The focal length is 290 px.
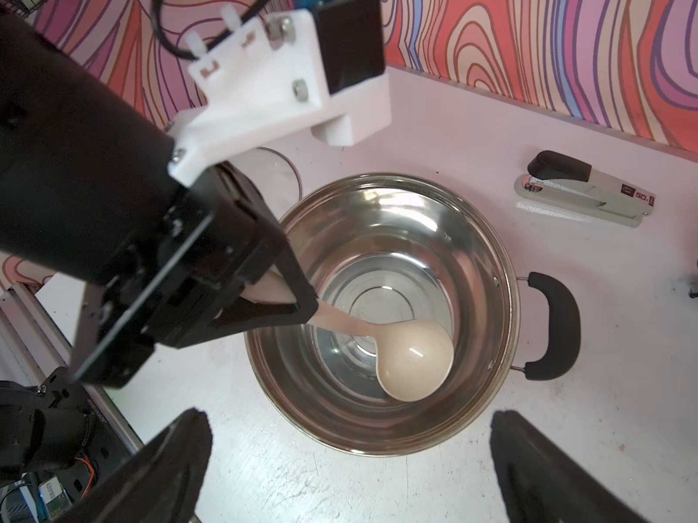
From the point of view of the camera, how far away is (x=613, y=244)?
1.230ft

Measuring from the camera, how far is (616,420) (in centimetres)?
30.2

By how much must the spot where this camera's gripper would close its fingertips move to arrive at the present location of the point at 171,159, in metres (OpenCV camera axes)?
(-0.062, -0.083, 0.005)

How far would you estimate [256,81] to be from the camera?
106 millimetres

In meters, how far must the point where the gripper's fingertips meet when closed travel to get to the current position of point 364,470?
0.28

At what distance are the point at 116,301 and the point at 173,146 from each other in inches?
2.03

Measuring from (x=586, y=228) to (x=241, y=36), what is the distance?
1.515 feet

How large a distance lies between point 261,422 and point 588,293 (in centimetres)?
43.1

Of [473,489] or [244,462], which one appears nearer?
[473,489]

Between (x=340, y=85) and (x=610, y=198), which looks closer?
(x=340, y=85)

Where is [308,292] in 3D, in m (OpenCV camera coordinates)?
(-0.023, 0.016, 0.169)

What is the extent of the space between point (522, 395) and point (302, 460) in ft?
0.85

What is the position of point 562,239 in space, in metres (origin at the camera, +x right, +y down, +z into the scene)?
(0.289, -0.028, 0.389)

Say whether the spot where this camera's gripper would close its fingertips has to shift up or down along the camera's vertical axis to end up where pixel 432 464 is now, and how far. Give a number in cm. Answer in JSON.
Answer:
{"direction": "down", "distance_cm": 15.5}

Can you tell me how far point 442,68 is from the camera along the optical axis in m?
0.56

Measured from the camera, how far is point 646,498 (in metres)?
0.27

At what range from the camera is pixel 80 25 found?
0.45m

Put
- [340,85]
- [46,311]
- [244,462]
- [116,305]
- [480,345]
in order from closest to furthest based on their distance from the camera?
[116,305] → [340,85] → [480,345] → [244,462] → [46,311]

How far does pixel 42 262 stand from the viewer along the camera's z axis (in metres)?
0.10

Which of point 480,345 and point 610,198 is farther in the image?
point 610,198

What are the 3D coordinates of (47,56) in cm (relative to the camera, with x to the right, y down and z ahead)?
(-8.4, -5.3, 8.3)

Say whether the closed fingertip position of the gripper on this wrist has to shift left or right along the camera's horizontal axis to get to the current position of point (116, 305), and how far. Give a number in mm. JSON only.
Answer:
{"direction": "left", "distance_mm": 75}

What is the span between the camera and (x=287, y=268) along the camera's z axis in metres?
0.15

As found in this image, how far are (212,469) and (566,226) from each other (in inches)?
21.29

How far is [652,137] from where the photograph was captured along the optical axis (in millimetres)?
436

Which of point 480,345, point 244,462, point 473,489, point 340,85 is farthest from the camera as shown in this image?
point 244,462

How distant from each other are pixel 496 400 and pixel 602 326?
15.2 cm
